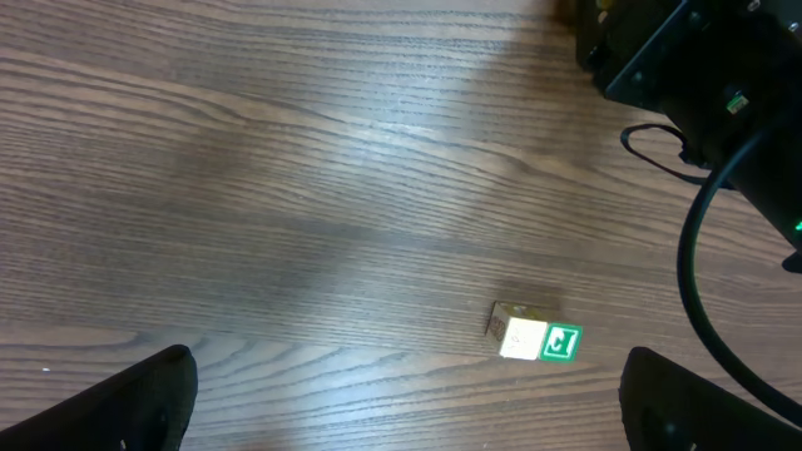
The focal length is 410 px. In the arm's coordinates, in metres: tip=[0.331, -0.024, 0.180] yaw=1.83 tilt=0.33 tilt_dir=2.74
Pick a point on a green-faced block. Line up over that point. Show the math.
Green-faced block: at (560, 341)
Going straight down, the gripper lands at: (343, 221)
Error right in the picture ≈ 0.153 m
Error up in the picture ≈ -0.088 m
Picture right, in the arm's axes = (cos(yaw), sin(yaw)) = (cos(1.83), sin(1.83)) = (-0.256, 0.967)
Picture up, in the arm's axes = (-sin(yaw), cos(yaw)) = (-0.967, -0.256)
Move = error right × picture right + error up × picture up = 0.153 × (-0.256, 0.967) + (-0.088) × (-0.967, -0.256) = (0.046, 0.170) m
Goal = tip + move = (0.331, -0.024) + (0.046, 0.170) = (0.377, 0.146) m
Distance to move = √(0.046² + 0.170²) = 0.176 m
Lined up before moving (within 0.02 m)? 0.176 ≥ 0.02, so no
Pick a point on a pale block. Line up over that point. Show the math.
Pale block: at (516, 337)
Going straight down, the gripper lands at: (343, 221)
Error right in the picture ≈ 0.118 m
Error up in the picture ≈ -0.082 m
Picture right, in the arm's axes = (cos(yaw), sin(yaw)) = (cos(1.83), sin(1.83)) = (-0.256, 0.967)
Picture up, in the arm's axes = (-sin(yaw), cos(yaw)) = (-0.967, -0.256)
Move = error right × picture right + error up × picture up = 0.118 × (-0.256, 0.967) + (-0.082) × (-0.967, -0.256) = (0.049, 0.135) m
Goal = tip + move = (0.331, -0.024) + (0.049, 0.135) = (0.380, 0.111) m
Distance to move = √(0.049² + 0.135²) = 0.144 m
Lined up before moving (within 0.02 m)? 0.144 ≥ 0.02, so no
